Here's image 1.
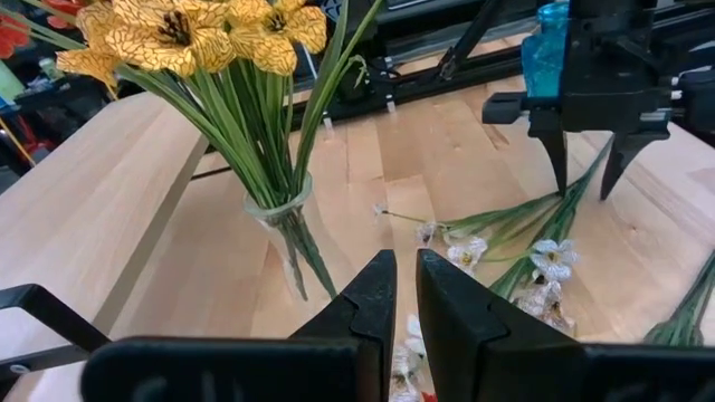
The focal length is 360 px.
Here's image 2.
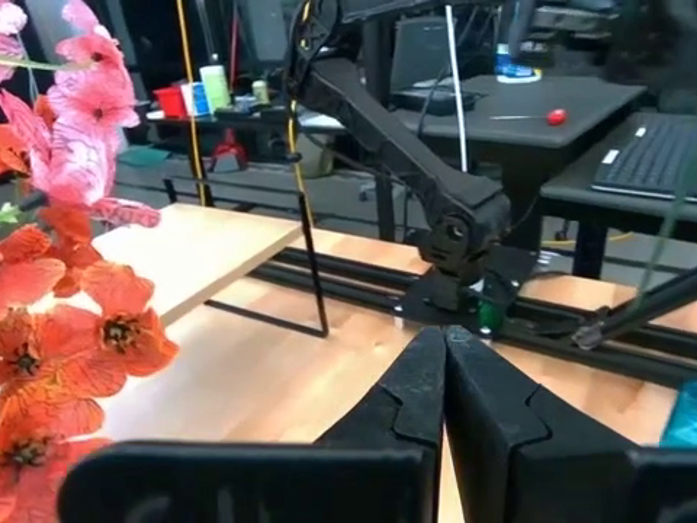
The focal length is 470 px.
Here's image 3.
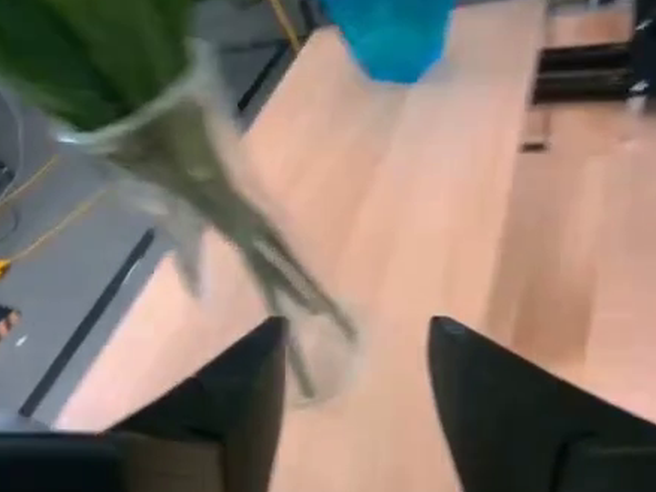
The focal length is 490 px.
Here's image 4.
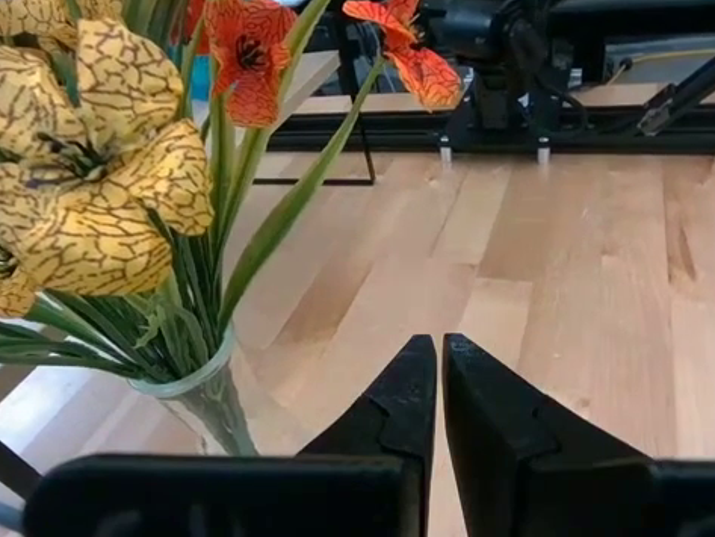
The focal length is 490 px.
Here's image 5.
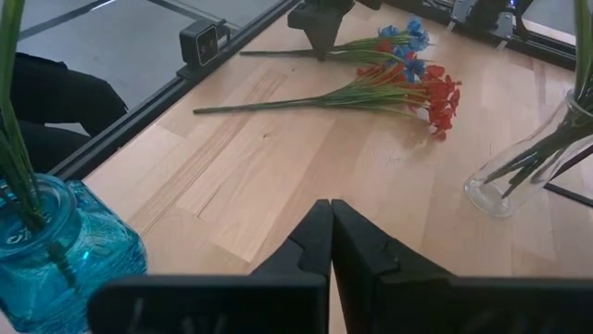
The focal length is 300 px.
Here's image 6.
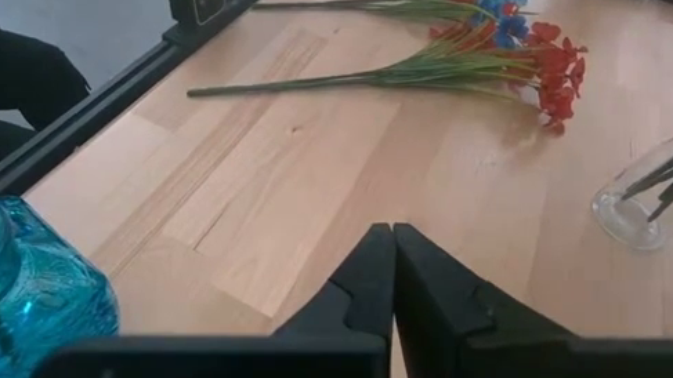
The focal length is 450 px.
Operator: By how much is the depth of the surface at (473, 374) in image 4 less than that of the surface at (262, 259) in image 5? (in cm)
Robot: 18.9 centimeters
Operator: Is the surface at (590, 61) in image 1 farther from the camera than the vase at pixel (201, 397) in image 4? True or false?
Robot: true
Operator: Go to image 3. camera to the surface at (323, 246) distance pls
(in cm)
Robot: 26.9 centimeters
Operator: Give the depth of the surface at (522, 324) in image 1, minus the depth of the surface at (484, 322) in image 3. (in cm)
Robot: -15.0 centimeters
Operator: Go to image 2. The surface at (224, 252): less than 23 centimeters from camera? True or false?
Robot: false
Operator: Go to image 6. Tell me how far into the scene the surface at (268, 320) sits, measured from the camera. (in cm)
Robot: 27.0 centimeters
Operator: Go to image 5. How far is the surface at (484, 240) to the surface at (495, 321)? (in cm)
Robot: 34.1 centimeters
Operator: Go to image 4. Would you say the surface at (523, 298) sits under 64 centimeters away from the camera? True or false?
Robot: true
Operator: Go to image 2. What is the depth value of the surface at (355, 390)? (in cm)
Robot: 47.6 centimeters
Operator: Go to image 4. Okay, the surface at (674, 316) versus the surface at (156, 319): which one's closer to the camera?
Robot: the surface at (156, 319)
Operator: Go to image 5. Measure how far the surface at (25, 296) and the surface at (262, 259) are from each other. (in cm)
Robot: 16.4 centimeters
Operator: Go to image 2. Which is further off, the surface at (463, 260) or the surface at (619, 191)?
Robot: the surface at (619, 191)
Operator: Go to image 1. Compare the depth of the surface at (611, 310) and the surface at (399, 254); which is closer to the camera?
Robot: the surface at (611, 310)
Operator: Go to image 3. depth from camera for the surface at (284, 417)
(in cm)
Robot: 20.7 centimeters
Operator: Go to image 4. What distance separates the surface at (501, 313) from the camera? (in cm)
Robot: 36.6 centimeters
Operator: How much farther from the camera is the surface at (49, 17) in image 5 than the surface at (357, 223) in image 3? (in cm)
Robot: 149.8 centimeters
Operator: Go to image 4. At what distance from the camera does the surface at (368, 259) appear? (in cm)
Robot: 45.2 centimeters
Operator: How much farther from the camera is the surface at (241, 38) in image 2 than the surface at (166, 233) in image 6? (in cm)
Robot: 363.1 centimeters
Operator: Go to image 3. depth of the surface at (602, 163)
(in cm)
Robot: 44.2 centimeters
